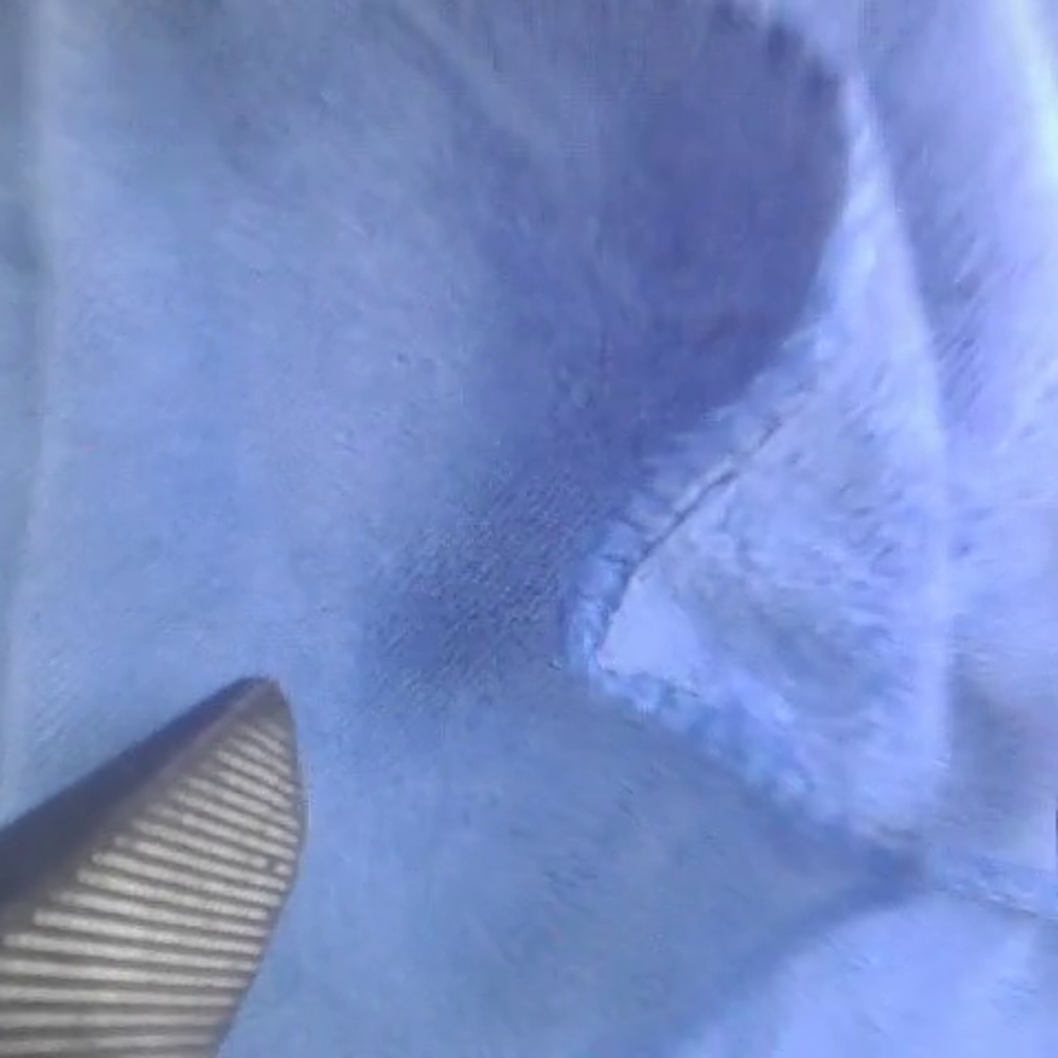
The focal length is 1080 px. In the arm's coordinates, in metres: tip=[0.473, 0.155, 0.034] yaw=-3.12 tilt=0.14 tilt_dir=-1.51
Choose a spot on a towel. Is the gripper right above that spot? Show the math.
Towel: at (642, 439)
Where the gripper would land: (676, 684)
Offset right in the picture: about -0.005 m
Offset up in the picture: about 0.033 m
Picture right, in the arm's axes = (cos(yaw), sin(yaw)) = (cos(-3.12), sin(-3.12)) = (-1.000, -0.022)
Picture up, in the arm's axes = (-sin(yaw), cos(yaw)) = (0.022, -1.000)
Move = offset right * picture right + offset up * picture up = -0.005 * (-1.000, -0.022) + 0.033 * (0.022, -1.000) = (0.006, -0.033) m
New position = tip + move = (0.473, 0.155) + (0.006, -0.033) = (0.479, 0.122) m
Distance to move = sqrt(0.006^2 + (-0.033)^2) = 0.034 m
Lined up (within 0.02 m)? 0.034 >= 0.02, so no
